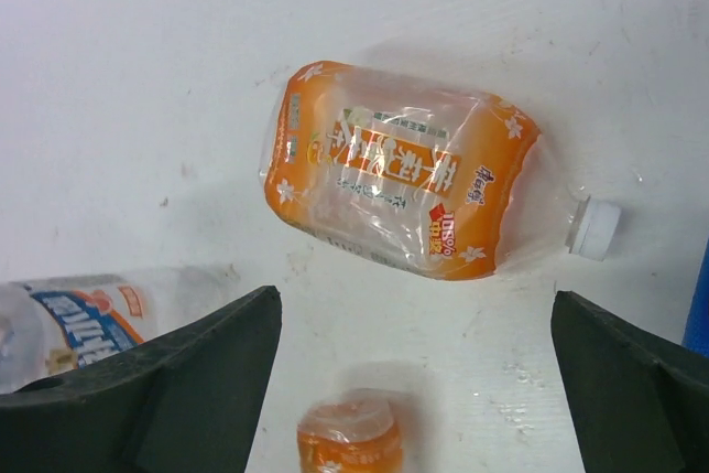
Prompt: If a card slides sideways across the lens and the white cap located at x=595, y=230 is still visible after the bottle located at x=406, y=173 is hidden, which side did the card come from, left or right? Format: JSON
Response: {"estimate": "left"}

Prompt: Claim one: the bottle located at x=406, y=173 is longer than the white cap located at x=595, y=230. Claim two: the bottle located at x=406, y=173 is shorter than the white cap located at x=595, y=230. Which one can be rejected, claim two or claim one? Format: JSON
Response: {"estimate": "claim two"}

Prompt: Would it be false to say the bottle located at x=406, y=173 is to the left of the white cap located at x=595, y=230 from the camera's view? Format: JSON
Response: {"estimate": "no"}

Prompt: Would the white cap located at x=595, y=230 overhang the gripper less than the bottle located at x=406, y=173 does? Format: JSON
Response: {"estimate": "yes"}

